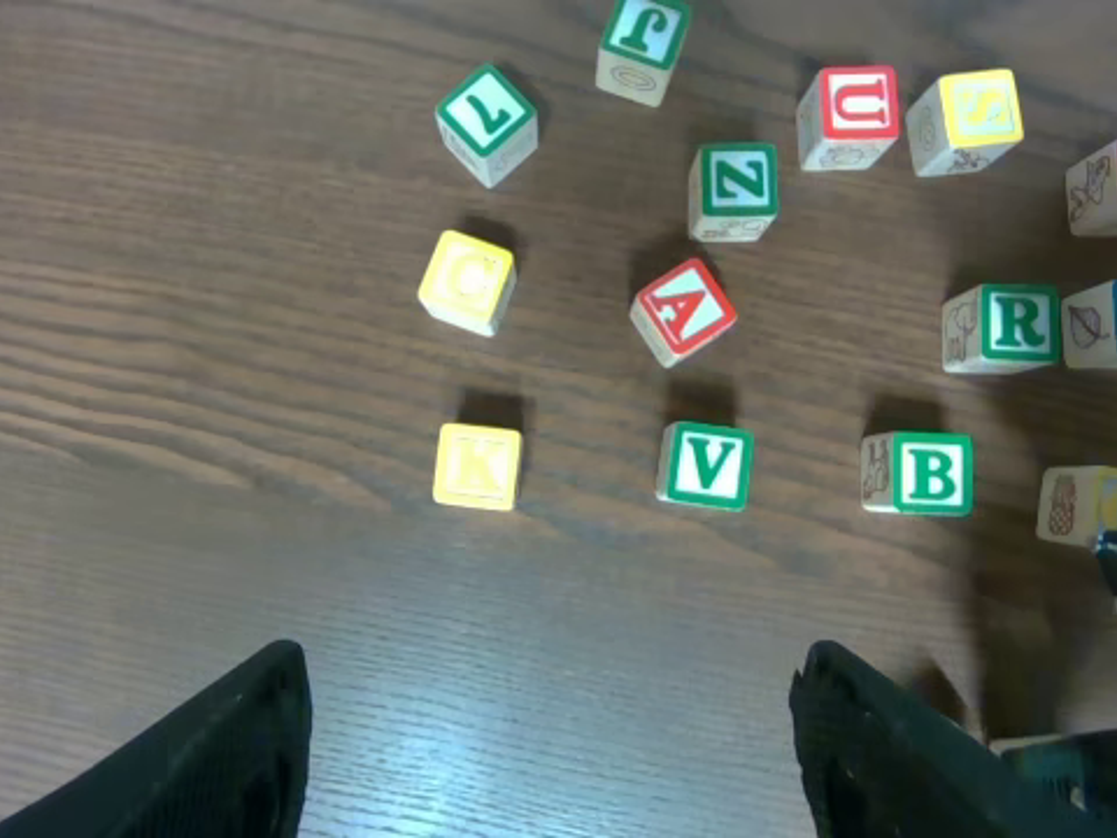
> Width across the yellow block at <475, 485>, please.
About 0.030 m
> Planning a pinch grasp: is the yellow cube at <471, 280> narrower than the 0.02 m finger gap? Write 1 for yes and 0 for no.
0
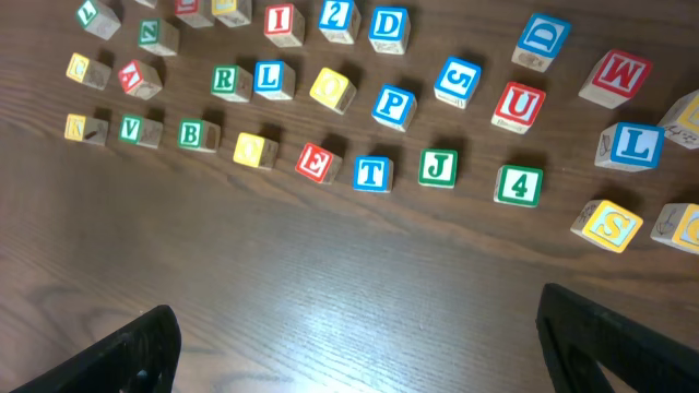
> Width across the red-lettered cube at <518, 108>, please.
About 0.030 m
